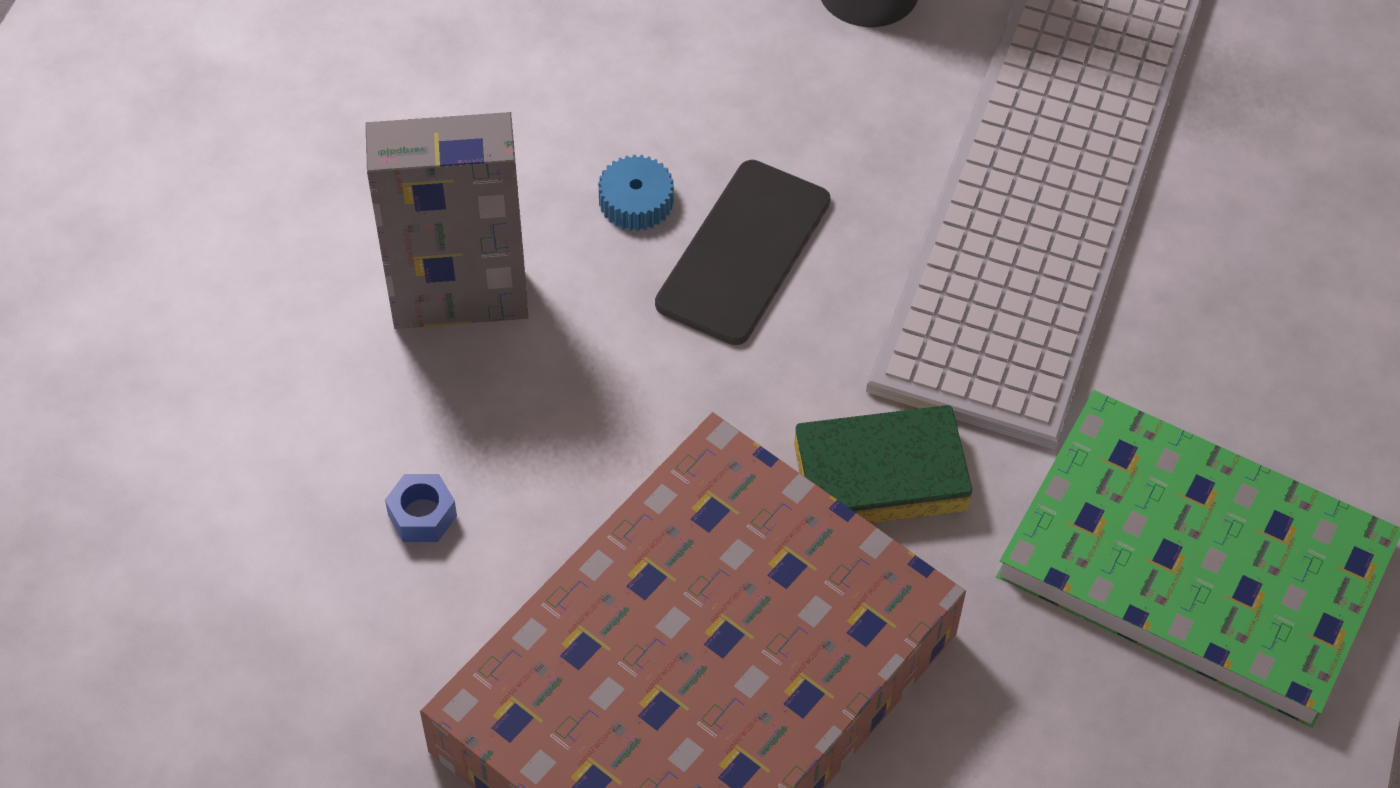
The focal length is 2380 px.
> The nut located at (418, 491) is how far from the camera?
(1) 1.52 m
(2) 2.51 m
1
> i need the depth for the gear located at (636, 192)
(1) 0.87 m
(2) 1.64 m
2
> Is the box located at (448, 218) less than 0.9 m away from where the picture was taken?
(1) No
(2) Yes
1
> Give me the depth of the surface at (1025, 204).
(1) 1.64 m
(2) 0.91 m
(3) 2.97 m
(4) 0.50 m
1
